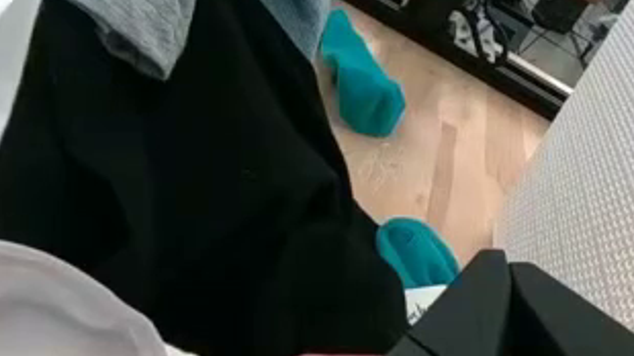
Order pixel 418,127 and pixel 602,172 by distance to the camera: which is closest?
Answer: pixel 602,172
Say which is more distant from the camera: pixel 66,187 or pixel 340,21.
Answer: pixel 340,21
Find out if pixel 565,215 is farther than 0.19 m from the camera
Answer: Yes
